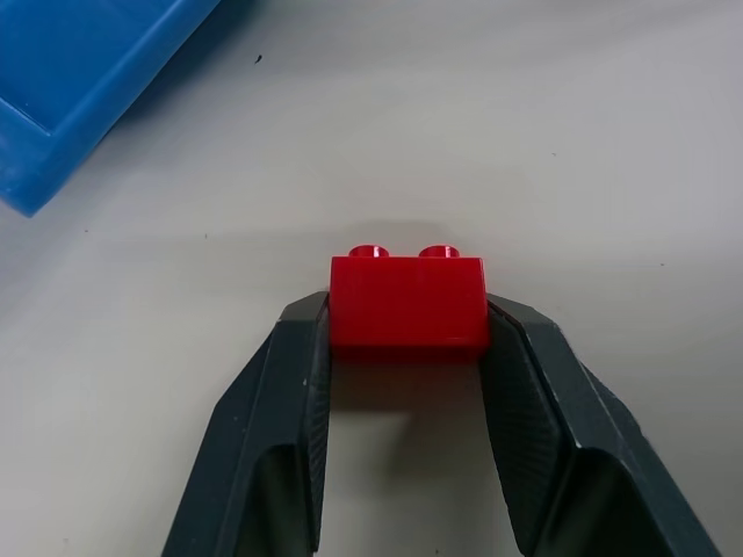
Give me the longest visible dimension of the red brick. Report lengths in cm. No need to be exact.

3 centimetres

In the real world, how wide is the red brick (cm)? No need to be exact.

2 centimetres

Quick check: how far is the blue bin from the red brick (cm)? No need to be exact.

8 centimetres

Depth to the blue bin, please. Report lengths in cm. No need to be exact.

10 centimetres

